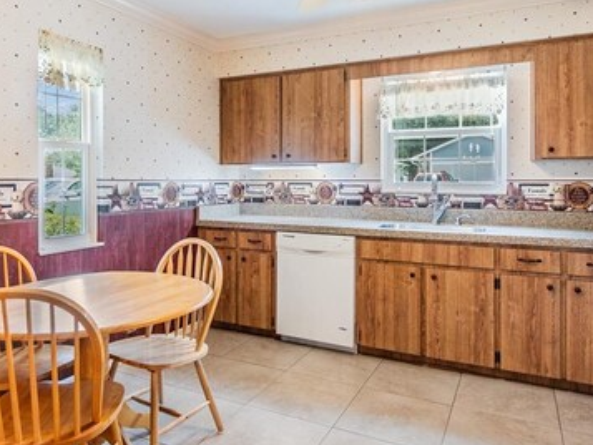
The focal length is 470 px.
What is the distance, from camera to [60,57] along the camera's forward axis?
2.83 meters

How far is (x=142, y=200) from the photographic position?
3.58m

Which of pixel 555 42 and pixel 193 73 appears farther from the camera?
pixel 193 73

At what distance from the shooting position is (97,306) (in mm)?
1963

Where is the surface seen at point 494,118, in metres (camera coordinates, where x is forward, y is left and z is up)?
(3.59, -1.51, 0.80)

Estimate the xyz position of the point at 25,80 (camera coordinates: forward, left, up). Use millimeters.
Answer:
(2647, 1585, 835)

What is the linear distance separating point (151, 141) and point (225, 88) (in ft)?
3.54

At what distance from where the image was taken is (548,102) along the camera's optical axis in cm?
317

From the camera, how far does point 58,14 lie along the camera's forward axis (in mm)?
2827

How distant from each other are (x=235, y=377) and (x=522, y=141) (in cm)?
265

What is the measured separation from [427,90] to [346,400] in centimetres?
239

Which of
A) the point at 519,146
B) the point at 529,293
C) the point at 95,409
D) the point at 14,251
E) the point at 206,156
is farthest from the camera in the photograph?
the point at 206,156

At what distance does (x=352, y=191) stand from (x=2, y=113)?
8.77 ft

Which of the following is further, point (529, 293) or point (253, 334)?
point (253, 334)

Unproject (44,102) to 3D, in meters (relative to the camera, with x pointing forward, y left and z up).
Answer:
(2.83, 1.57, 0.75)

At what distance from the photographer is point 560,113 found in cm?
314

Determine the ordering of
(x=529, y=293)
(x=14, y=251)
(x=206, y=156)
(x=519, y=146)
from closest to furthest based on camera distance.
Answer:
(x=14, y=251), (x=529, y=293), (x=519, y=146), (x=206, y=156)

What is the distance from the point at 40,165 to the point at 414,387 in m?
2.67

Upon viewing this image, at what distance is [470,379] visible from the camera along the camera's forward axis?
313cm

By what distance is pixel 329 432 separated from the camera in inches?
97.7

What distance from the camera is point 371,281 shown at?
11.2 ft

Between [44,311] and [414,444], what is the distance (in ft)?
5.93

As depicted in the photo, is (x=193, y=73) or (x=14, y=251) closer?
(x=14, y=251)
